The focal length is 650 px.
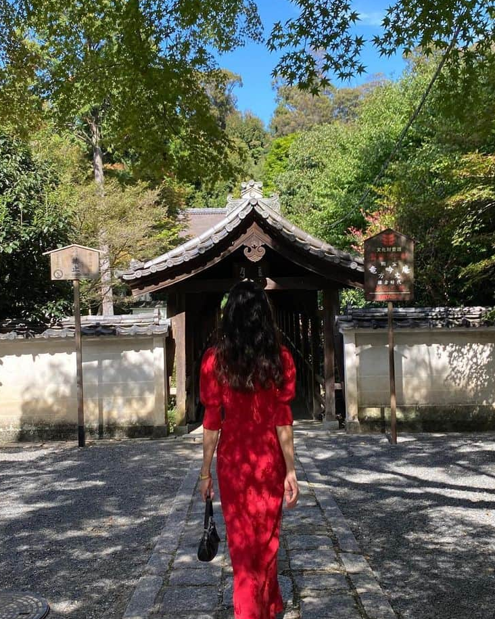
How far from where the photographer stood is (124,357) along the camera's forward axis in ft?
34.6

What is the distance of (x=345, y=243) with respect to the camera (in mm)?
20565

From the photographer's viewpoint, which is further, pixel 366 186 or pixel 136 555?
pixel 366 186

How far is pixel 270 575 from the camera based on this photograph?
3182 millimetres

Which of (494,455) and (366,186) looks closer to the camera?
(494,455)

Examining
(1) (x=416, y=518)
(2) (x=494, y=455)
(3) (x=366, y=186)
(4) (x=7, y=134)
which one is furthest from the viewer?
(3) (x=366, y=186)

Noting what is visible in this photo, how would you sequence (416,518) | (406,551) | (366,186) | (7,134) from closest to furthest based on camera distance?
(406,551) < (416,518) < (7,134) < (366,186)

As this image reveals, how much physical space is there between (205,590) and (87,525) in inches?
79.1

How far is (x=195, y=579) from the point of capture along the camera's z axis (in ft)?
14.0

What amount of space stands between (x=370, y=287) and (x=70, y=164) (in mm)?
13268

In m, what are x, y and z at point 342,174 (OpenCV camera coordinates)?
(3.20, -4.56, 21.74)

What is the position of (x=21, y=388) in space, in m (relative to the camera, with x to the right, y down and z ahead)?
(-3.63, 1.26, 10.62)

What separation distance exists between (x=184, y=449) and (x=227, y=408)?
255 inches

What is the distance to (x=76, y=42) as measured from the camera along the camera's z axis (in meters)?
5.85

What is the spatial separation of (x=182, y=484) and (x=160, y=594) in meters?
3.09

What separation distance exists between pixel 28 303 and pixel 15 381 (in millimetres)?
1366

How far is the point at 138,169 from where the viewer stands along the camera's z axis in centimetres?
612

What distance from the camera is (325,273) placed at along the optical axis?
34.5ft

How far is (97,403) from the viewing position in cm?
1057

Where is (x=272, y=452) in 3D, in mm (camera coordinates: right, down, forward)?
(123, 687, 3213)

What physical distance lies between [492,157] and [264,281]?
4.22 meters

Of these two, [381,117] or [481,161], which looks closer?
[481,161]

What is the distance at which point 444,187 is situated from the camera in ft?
44.2
